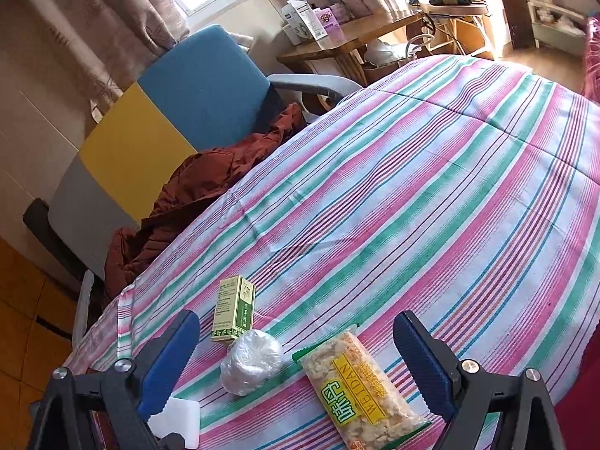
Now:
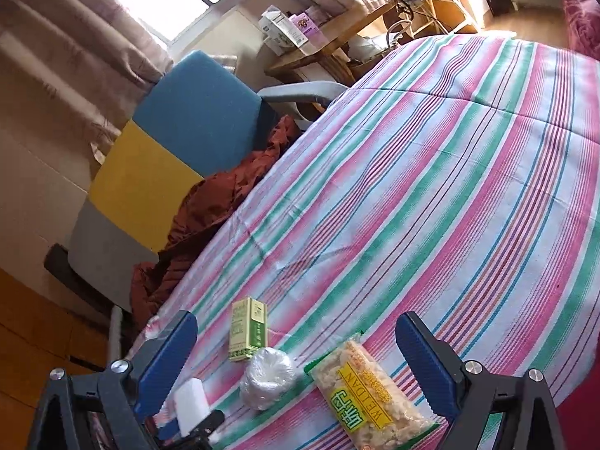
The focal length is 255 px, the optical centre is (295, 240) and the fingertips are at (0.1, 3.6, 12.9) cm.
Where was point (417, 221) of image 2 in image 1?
[422, 224]
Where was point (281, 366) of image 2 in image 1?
[268, 351]
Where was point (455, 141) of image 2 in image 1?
[466, 156]
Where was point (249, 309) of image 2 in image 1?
[238, 289]
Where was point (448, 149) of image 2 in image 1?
[459, 163]
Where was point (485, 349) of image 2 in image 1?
[478, 354]
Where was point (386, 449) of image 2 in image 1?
[377, 445]
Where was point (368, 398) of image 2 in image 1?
[362, 391]
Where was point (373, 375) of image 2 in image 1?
[369, 368]
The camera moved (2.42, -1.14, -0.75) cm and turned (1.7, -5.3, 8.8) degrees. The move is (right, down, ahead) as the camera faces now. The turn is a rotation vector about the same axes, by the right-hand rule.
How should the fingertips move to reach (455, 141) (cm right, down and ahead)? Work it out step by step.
Same point in image 1: (466, 156)
Lens distortion: too large to triangulate
Depth by eye ≈ 22.3 cm
Right of the camera ≈ 17.5 cm
Down from the camera ≈ -10.9 cm
Offset = (right, down, depth) - fingertips = (17.5, -10.9, 22.3) - (0.1, 3.6, 12.9) = (17.4, -14.5, 9.4) cm
Is that point where the fingertips would close? no
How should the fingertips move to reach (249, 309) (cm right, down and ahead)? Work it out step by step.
Same point in image 1: (238, 289)
Lens distortion: small
Corrected for the turn = (238, 289) rotated by (-1.7, 5.3, -8.8) degrees = (271, 302)
Parallax in x = 271 - 249 = 22 px
Pixels from centre = 271 - 295 = -24 px
Depth = (focal length * move right - pixels from centre * move ahead) / parallax = (255 * 2.42 - (-24) * (-0.75)) / 22 = (617.1 - 18) / 22 = 599.1 / 22 = 27.2 cm
Right of the camera ≈ -5.1 cm
Down from the camera ≈ 7.7 cm
Offset = (right, down, depth) - fingertips = (-5.1, 7.7, 27.2) - (0.1, 3.6, 12.9) = (-5.2, 4.1, 14.3) cm
Is that point where the fingertips would close? no
